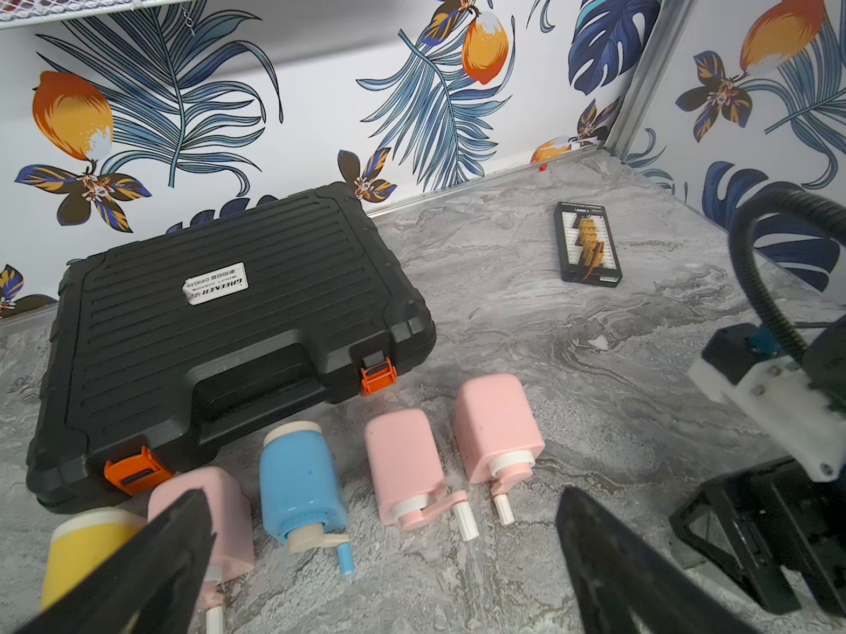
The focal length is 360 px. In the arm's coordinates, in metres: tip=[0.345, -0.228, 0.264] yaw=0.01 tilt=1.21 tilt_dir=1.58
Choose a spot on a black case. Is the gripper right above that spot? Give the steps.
Black case: pixel (167, 375)
Spot straight below the gripper: (392, 607)
Error right in the image ≈ -0.199 m
Error up in the image ≈ 0.150 m
Image right, in the arm's axes = (cos(yaw), sin(yaw)) = (cos(0.01), sin(0.01)) = (1.000, 0.010)
Image up, in the arm's axes = (-sin(yaw), cos(yaw)) = (-0.010, 1.000)
Move = error right × image right + error up × image up = -0.199 × (1.000, 0.010) + 0.150 × (-0.010, 1.000) = (-0.201, 0.148) m
Goal = tip + move = (0.345, -0.228) + (-0.201, 0.148) = (0.144, -0.080) m
Distance to move = √((-0.201)² + 0.148²) = 0.250 m
Lined up (within 0.02 m)? 0.250 ≥ 0.02, so no
